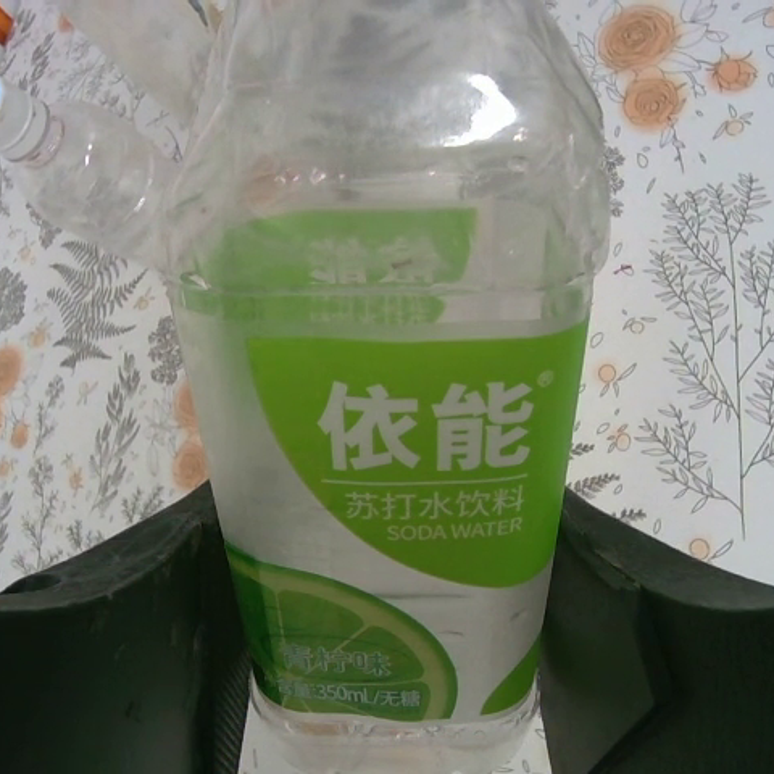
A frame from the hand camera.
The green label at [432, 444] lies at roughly seventy-seven millimetres from the camera.
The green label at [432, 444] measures thirty-six millimetres across.
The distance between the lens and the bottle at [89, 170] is three hundred twelve millimetres.
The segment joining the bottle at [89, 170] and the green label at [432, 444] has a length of three hundred four millimetres.
